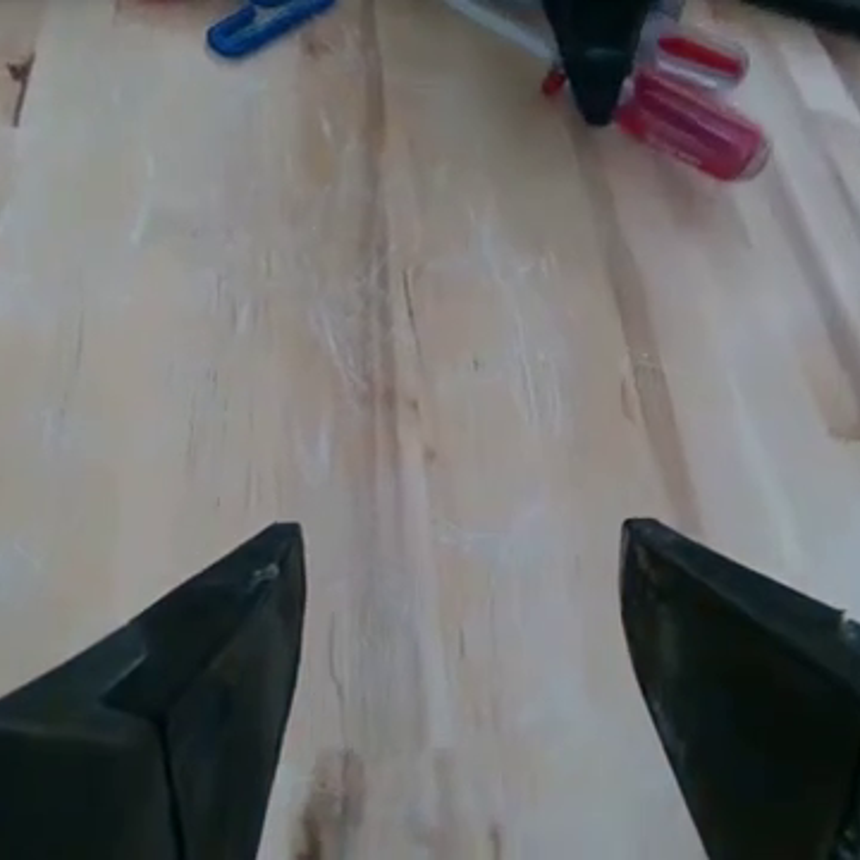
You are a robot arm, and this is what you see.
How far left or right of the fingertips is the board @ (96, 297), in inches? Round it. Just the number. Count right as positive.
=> -4
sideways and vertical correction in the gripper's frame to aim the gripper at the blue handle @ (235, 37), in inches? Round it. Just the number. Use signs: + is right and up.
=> (-3, 4)
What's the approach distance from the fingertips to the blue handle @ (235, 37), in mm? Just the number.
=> 243
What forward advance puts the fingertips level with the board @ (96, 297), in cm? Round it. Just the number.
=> 13
